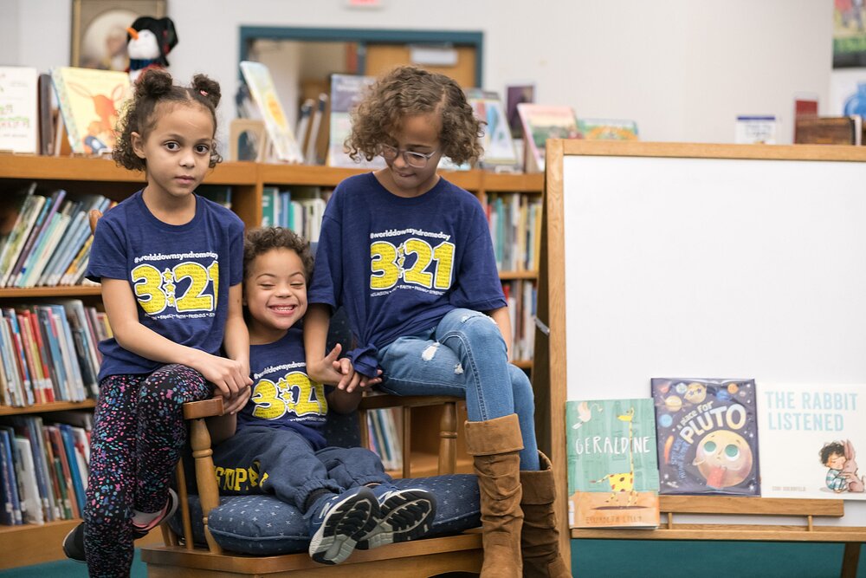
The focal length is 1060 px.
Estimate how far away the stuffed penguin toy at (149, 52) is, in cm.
430.9
